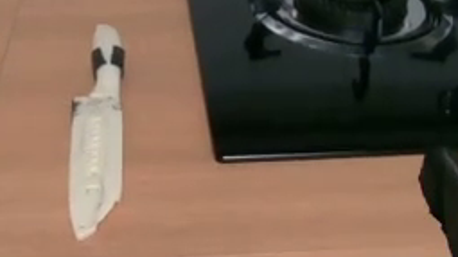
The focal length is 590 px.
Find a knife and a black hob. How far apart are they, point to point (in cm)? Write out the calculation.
Knife: at (96, 132), depth ≈ 47.3 cm
Black hob: at (378, 42), depth ≈ 59.4 cm
Offset across the image ≈ 28.8 cm
Depth offset = 59.4 − 47.3 = 12.1 cm
Straight-line distance = √(offset across the image² + depth offset²) = √(28.8² + 12.1²) = 31.2 cm
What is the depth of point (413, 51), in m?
0.583
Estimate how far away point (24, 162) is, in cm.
46.6
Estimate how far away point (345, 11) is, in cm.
61.3
